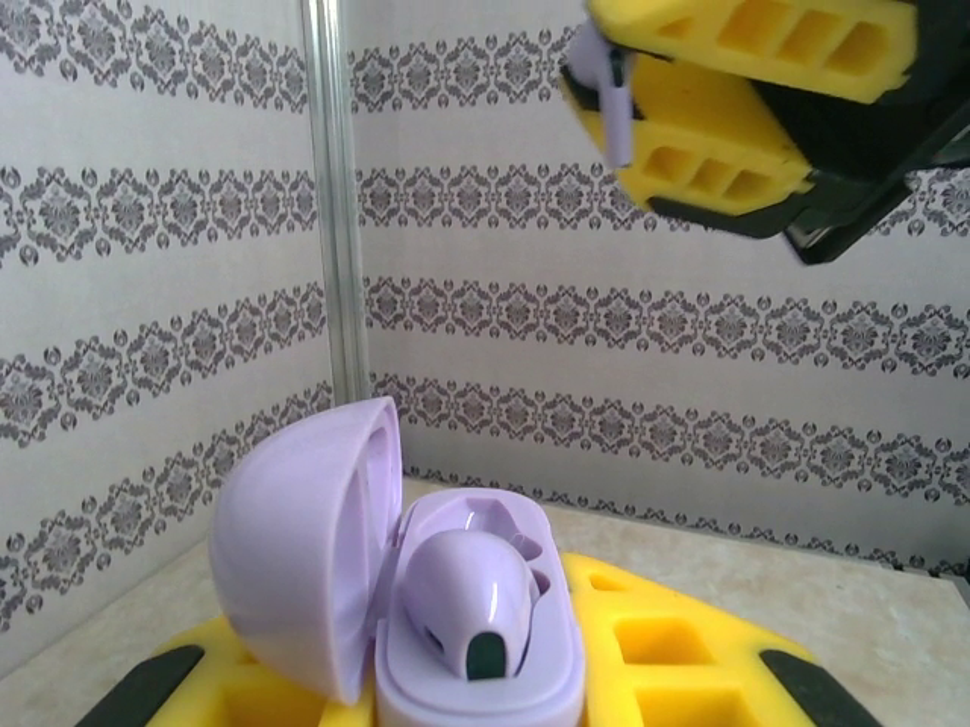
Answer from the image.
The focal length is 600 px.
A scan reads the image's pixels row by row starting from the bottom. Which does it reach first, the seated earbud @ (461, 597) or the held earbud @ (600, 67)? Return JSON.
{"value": "the seated earbud"}
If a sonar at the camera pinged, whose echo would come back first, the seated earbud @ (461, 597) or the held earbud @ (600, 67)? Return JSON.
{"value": "the seated earbud"}
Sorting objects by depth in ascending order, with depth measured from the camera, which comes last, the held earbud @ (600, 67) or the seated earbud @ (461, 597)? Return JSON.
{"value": "the held earbud"}
